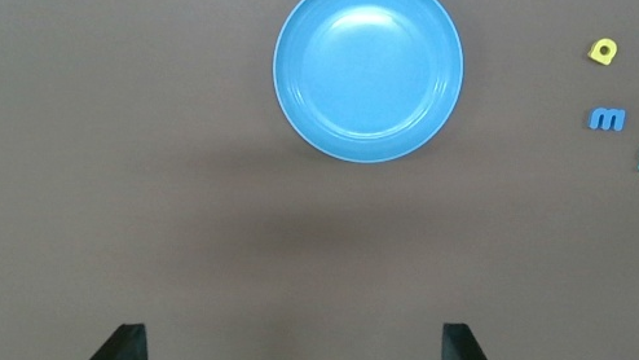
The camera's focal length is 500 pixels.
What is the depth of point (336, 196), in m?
0.57
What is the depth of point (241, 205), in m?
0.58
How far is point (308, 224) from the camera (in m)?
0.58
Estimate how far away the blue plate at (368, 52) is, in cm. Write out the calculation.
True size ~ 19.6 cm
Edges: (273, 67), (462, 67)
Apparent size = 462 - 273 = 189 px
Distance = focal length * true size / apparent size = 500 * 19.6 / 189 = 51.9 cm
